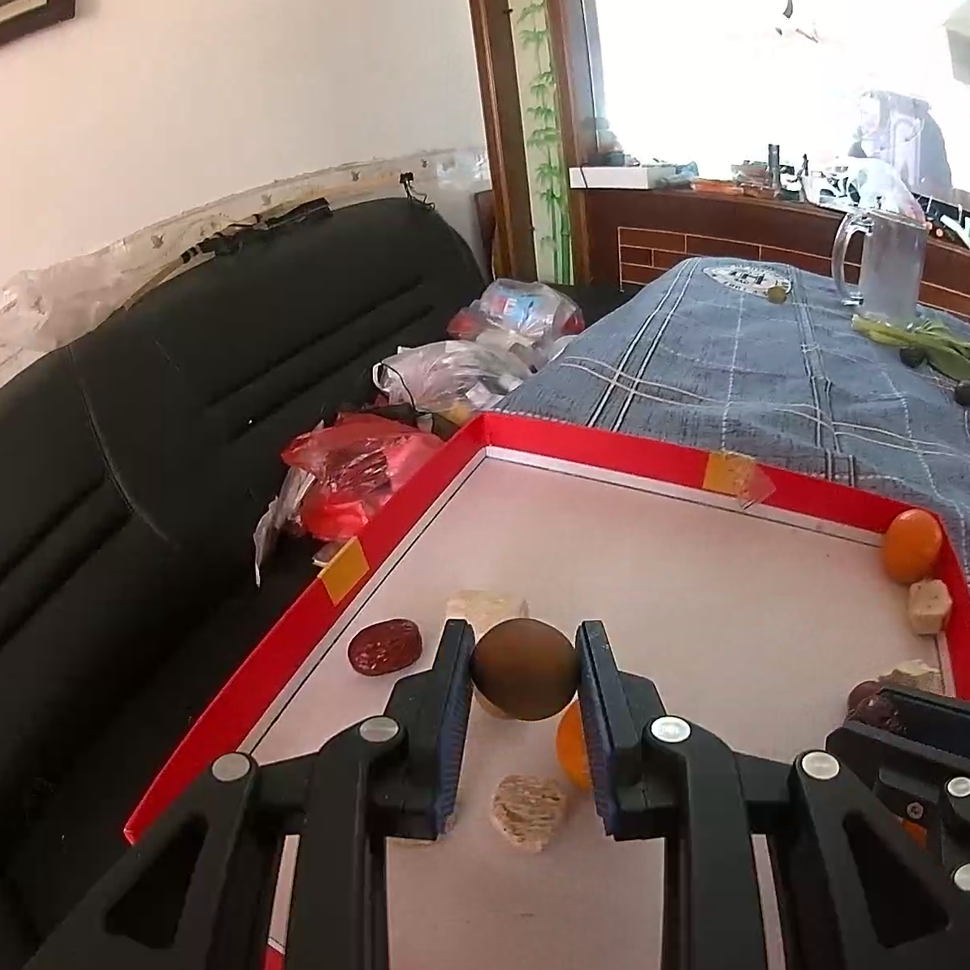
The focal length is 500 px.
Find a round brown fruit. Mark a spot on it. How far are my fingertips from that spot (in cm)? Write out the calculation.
Where the fingertips would meet: at (523, 636), depth ≈ 13.1 cm
Round brown fruit: at (527, 664), depth ≈ 10.4 cm
Forward = object depth - fingertip depth = 10.4 - 13.1 = -2.7 cm
Right of the fingertips ≈ 0.1 cm
Down from the fingertips ≈ -0.1 cm
Distance = √(forward² + right² + down²) = √((-2.7)² + 0.1² + (-0.1)²) = 2.7 cm
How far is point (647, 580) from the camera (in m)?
0.21
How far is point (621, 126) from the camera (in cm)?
114.2
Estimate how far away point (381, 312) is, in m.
0.99
